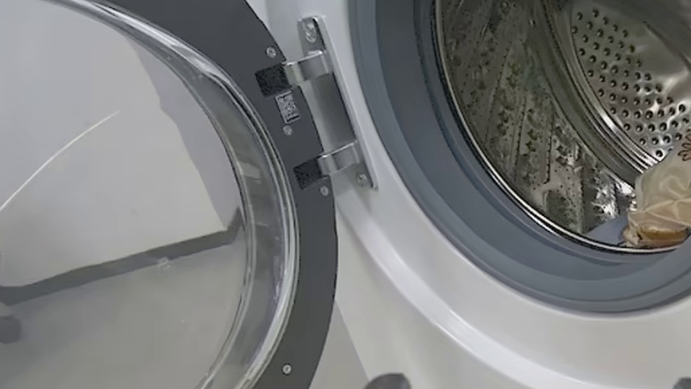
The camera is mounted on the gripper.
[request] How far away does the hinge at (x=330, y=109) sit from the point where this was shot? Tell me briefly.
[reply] Somewhere near 54.1 centimeters.
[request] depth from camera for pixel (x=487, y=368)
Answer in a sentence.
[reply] I'd estimate 53.1 centimeters.
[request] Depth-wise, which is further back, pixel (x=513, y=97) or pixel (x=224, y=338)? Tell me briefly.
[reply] Pixel (x=513, y=97), by depth.
